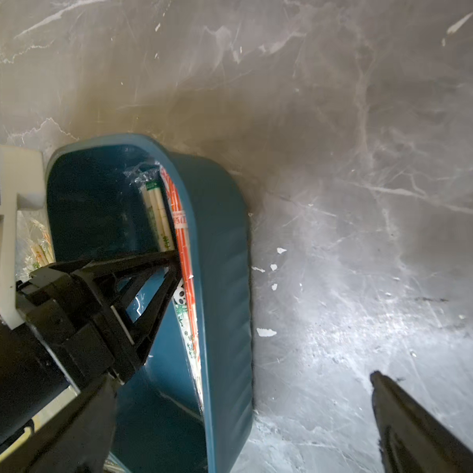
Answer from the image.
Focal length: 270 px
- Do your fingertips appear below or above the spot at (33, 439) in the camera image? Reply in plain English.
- In the camera image, the fingertips are above the spot at (33, 439).
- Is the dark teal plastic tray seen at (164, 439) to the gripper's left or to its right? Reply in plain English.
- In this image, the dark teal plastic tray seen at (164, 439) sits on the gripper's left.
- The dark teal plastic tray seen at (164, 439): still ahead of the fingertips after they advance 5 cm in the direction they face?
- Yes.
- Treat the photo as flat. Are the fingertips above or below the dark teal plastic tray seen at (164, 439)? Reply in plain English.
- The fingertips appear above the dark teal plastic tray seen at (164, 439) in the photo.
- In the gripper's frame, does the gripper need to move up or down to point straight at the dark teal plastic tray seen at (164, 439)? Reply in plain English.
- For pointing at the dark teal plastic tray seen at (164, 439), the required vertical shift in the gripper frame is down.
